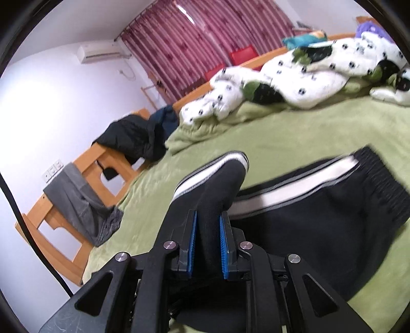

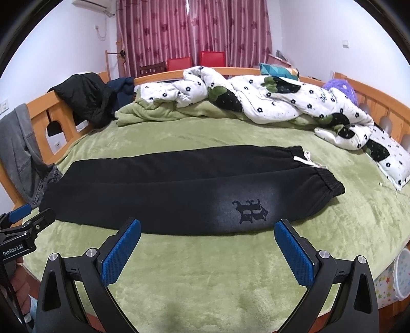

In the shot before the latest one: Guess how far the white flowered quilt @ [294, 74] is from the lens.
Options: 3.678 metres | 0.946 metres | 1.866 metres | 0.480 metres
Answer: 0.480 metres
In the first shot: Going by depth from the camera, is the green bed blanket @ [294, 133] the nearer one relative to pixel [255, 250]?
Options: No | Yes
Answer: No
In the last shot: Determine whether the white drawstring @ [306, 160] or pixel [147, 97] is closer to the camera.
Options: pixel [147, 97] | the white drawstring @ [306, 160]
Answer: the white drawstring @ [306, 160]
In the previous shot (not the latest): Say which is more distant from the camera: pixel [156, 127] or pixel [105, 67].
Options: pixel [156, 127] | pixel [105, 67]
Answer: pixel [105, 67]
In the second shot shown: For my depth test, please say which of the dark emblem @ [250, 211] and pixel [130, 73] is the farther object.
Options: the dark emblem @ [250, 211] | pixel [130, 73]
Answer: pixel [130, 73]
